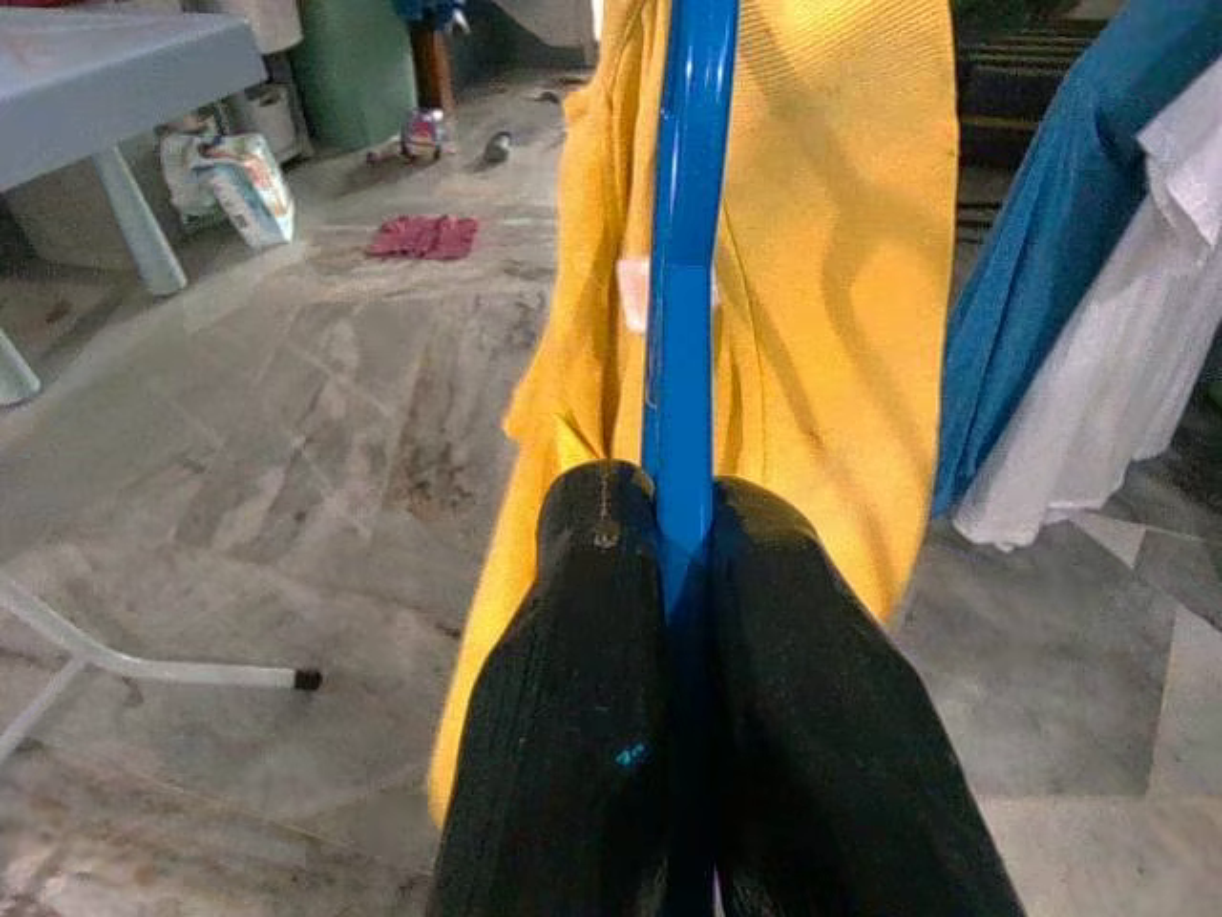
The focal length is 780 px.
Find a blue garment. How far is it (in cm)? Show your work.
Position in the image: (1079, 186)
Edges: (1002, 215), (1099, 268)
Size in pixels = sqrt((1099 - 1002)**2 + (268 - 215)**2) = 111 px
Actual size ~ 11.3 cm
Distance from the camera = focal length * actual size / size in pixels = 780 * 11.3 / 111 = 79.4 cm
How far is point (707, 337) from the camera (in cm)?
9.2
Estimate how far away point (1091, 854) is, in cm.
79.7
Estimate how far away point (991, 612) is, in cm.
101.4
